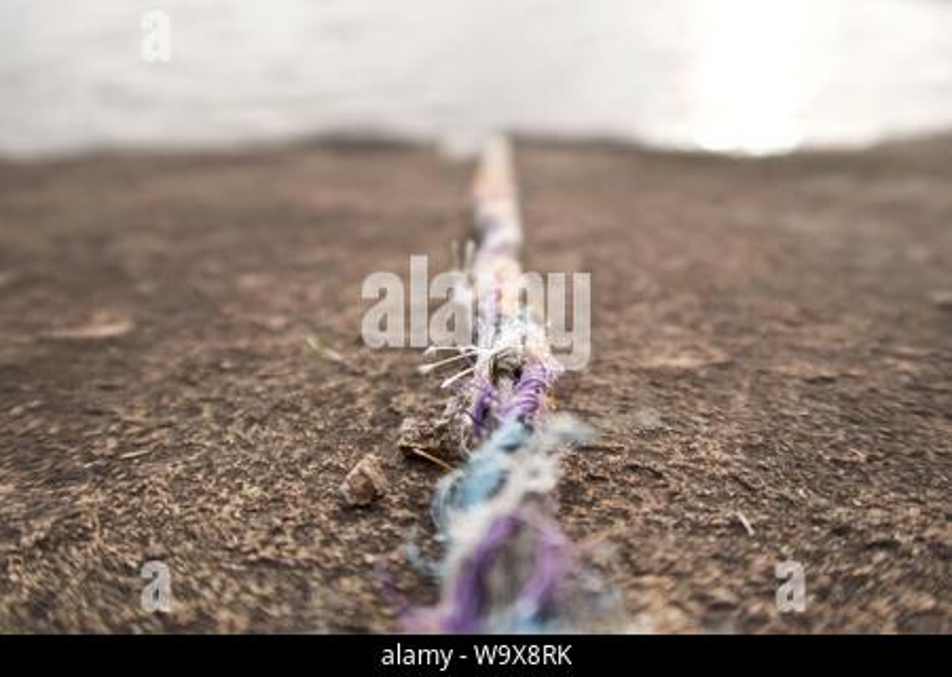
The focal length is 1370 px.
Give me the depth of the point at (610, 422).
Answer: 49.8 centimeters
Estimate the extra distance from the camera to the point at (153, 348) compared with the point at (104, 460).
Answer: 9.3 centimeters
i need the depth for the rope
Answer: 42.9 centimeters
